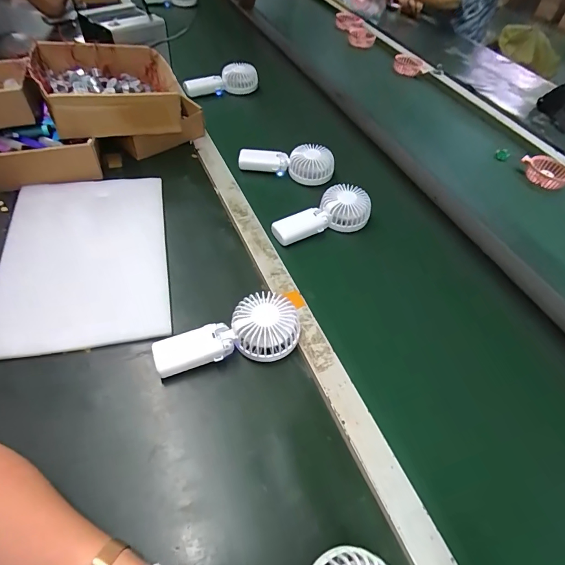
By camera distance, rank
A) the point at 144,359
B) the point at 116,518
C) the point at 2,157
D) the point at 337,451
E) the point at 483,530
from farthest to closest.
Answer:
the point at 483,530
the point at 2,157
the point at 144,359
the point at 337,451
the point at 116,518

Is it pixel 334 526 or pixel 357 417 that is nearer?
pixel 334 526

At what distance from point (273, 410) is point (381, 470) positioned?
13.5 centimetres

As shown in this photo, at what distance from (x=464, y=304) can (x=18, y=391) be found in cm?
70.8

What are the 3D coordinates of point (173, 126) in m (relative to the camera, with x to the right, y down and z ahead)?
(-0.195, -0.281, 0.663)

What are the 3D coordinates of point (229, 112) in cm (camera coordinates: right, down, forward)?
(-14.6, -46.6, 100.8)

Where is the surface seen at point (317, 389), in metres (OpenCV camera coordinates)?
(0.044, 0.132, 0.454)

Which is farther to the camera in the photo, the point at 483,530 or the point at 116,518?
the point at 483,530

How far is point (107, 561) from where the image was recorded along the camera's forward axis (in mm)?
288

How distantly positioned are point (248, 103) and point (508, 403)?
0.946 meters

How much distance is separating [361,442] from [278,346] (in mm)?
144

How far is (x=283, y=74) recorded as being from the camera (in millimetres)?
1061

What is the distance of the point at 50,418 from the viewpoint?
0.405m

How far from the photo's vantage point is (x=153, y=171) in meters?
0.654

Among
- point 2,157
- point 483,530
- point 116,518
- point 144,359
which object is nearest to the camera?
point 116,518

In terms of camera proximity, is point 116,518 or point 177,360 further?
point 177,360

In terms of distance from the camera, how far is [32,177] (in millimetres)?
593

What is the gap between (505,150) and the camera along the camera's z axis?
838mm

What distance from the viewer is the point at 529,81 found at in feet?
3.576

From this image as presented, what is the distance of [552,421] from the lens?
66.9cm

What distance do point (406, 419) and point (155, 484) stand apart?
1.735ft

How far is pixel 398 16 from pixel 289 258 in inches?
53.26

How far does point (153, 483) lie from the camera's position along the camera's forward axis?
377 mm
